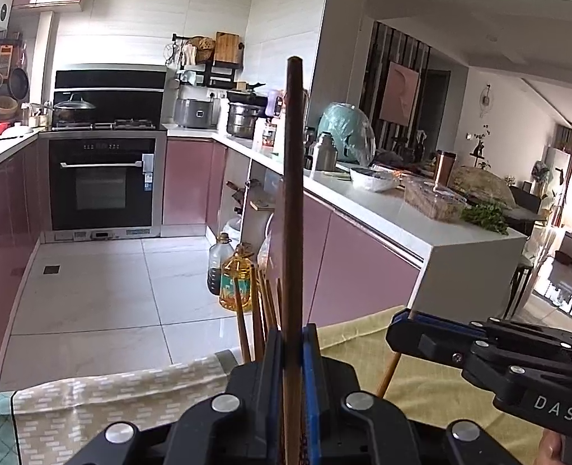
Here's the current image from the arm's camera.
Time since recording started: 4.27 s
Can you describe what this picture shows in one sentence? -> A black gripper holds an upright dark wooden stick over a cloth-covered table, with a kitchen with mauve cabinets and pale floor tiles in the background.
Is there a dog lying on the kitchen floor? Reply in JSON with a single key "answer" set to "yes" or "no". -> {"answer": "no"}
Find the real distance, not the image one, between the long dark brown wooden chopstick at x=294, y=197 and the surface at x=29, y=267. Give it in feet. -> 7.3 feet
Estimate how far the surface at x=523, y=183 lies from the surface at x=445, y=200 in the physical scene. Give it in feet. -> 18.8 feet
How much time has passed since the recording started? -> The recording started 4.27 seconds ago.
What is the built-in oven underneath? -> The built-in oven is under the gas stovetop.
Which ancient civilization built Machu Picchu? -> Machu Picchu was built by the Inca civilization.
